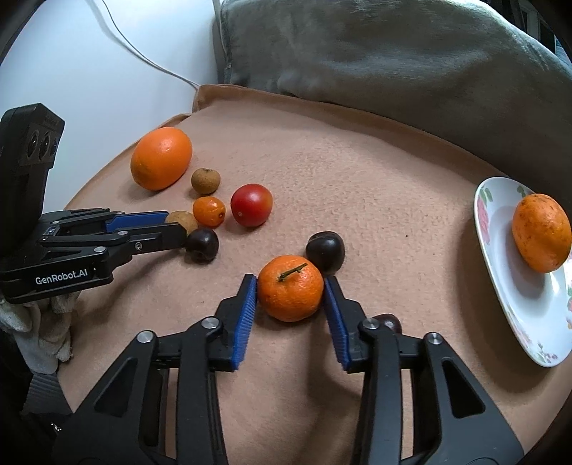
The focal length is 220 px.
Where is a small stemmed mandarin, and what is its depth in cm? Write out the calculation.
Location: (290, 288)
Edge pixels: (257, 288), (323, 288)
Size in the image = 323 - 257 = 66 px
Physical size ≈ 3.4 cm
Depth = focal length * physical size / size in the image = 220 * 3.4 / 66 = 11.3 cm
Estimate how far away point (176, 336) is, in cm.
7.1
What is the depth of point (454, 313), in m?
0.103
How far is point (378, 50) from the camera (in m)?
0.159
